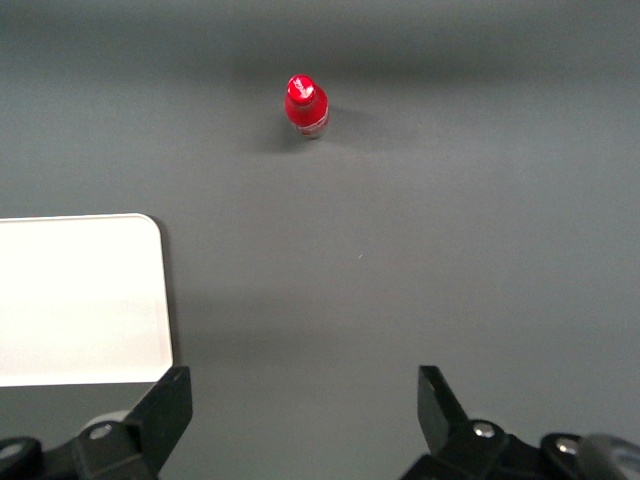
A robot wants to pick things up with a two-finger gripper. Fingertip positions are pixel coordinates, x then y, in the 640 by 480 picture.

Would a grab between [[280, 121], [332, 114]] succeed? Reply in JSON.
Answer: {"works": false, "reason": "slips"}

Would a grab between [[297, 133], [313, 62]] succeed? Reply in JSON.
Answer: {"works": true}

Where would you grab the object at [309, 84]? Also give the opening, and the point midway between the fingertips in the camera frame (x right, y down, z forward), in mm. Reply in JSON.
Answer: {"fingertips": [[277, 109], [329, 97]], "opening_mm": 57, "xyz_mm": [-22, -148, 414]}

